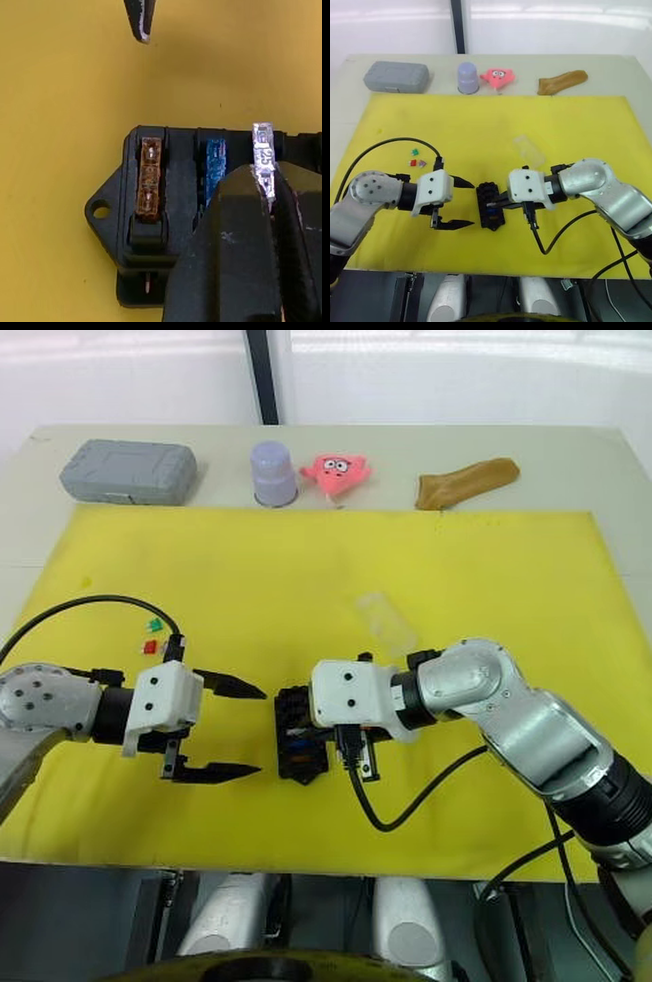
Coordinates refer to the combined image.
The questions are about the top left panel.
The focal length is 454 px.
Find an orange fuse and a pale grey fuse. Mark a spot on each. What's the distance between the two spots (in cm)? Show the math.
Orange fuse: pixel (149, 188), depth ≈ 11.4 cm
Pale grey fuse: pixel (260, 149), depth ≈ 10.5 cm
Gap in the image plane ≈ 2.9 cm
Depth gap = 11.4 - 10.5 = 0.9 cm
Total distance = √(gap in the image plane² + depth gap²) = √(2.9² + 0.9²) = 3.0 cm
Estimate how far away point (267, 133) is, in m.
0.11
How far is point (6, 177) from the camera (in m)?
0.13
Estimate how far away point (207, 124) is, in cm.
15.0
